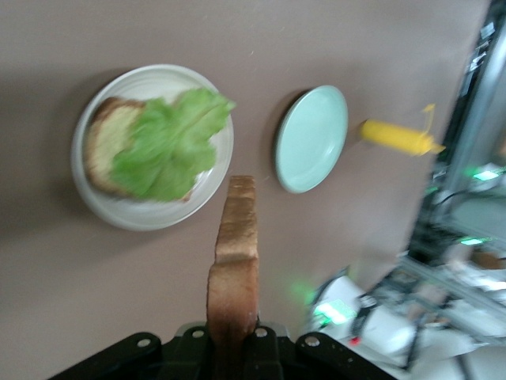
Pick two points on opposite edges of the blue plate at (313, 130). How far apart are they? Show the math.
Actual size ≈ 20.6 cm
Edges: (293, 192), (328, 86)
Size in pixels = sqrt((328 - 293)^2 + (192 - 86)^2) = 112 px
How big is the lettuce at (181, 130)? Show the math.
Actual size ≈ 15.5 cm
Edges: (142, 199), (205, 89)
Size in pixels = sqrt((205 - 142)^2 + (199 - 89)^2) = 127 px
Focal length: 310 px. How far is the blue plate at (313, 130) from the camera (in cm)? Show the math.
Depth = focal length * actual size / size in pixels = 310 * 20.6 / 112 = 57.0 cm
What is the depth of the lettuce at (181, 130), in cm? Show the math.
Depth = focal length * actual size / size in pixels = 310 * 15.5 / 127 = 37.8 cm
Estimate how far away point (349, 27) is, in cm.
56.9
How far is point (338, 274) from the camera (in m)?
1.001
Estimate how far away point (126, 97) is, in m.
0.331
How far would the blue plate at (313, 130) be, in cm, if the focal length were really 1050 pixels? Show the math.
Depth = focal length * actual size / size in pixels = 1050 * 20.6 / 112 = 193.1 cm
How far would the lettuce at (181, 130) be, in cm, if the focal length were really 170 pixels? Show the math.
Depth = focal length * actual size / size in pixels = 170 * 15.5 / 127 = 20.7 cm
